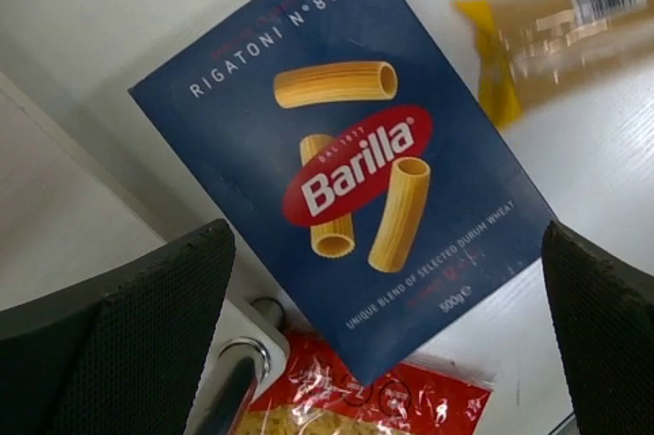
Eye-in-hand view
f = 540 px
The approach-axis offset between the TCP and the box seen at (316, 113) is 0.108 m.
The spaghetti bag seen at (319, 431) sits 0.236 m from the gripper's fingertips.
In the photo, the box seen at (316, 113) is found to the left of the gripper.
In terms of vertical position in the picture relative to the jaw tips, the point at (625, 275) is further down.
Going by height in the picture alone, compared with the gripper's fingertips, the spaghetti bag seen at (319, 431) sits lower.
